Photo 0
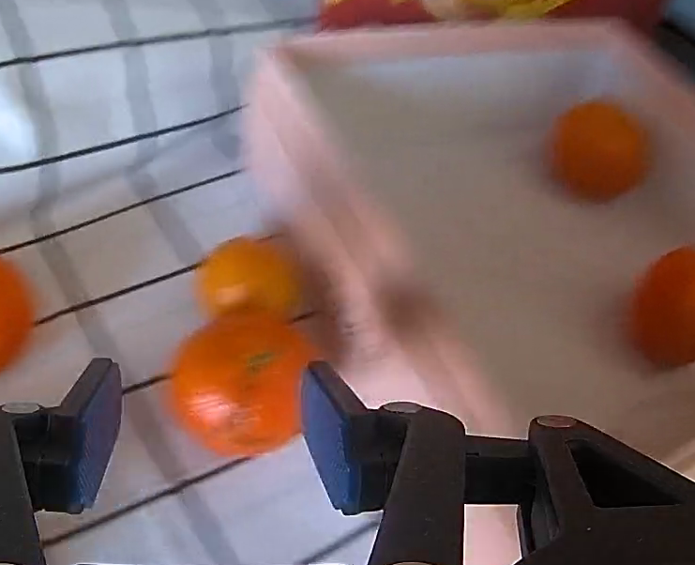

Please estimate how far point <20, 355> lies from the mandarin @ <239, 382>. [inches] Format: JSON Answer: {"answer_in": 3.3}
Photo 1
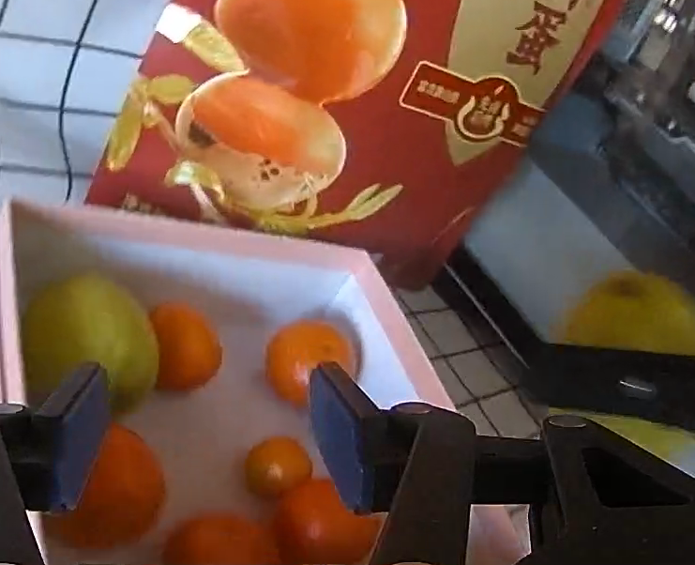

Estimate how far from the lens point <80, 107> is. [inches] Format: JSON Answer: {"answer_in": 14.3}
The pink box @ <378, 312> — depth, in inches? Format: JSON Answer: {"answer_in": 14.7}
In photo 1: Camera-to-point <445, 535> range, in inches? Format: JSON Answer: {"answer_in": 3.0}
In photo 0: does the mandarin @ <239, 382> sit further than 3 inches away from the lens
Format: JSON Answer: {"answer": true}
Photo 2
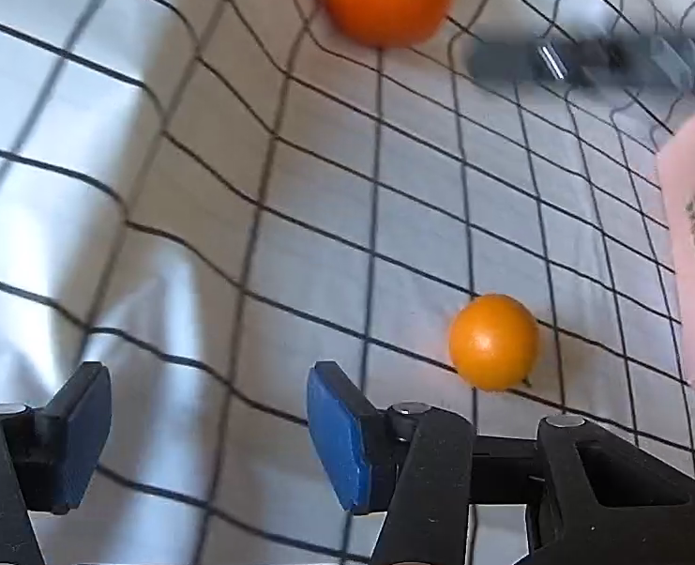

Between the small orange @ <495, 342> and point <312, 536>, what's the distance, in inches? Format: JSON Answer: {"answer_in": 3.9}
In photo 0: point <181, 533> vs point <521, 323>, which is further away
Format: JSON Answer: {"answer": "point <521, 323>"}
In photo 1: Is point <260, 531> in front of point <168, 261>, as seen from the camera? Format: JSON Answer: {"answer": true}
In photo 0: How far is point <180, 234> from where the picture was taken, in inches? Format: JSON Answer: {"answer_in": 10.6}
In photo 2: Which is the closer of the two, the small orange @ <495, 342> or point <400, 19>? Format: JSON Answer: {"answer": "small orange @ <495, 342>"}
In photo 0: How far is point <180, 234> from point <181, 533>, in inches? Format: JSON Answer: {"answer_in": 4.8}
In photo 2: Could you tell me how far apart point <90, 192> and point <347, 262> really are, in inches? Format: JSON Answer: {"answer_in": 4.1}
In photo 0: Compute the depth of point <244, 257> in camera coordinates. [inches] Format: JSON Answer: {"answer_in": 9.1}
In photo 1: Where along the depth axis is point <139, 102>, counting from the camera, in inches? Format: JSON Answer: {"answer_in": 12.7}
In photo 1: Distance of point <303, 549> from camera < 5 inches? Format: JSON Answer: {"answer": false}
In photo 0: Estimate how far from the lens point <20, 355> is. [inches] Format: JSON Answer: {"answer_in": 8.6}
